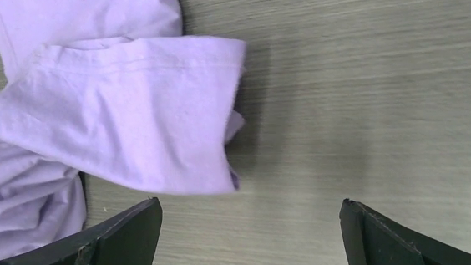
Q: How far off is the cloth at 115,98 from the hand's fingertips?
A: Around 142 mm to the cloth at 115,98.
